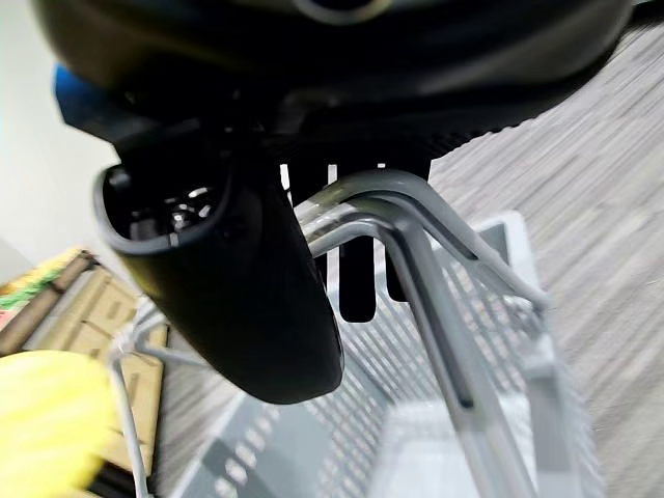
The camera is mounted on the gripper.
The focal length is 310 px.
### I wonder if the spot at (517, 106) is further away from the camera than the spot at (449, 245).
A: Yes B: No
B

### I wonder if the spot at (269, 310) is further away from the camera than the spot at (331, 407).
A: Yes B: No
B

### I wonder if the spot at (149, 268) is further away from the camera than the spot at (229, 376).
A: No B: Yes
A

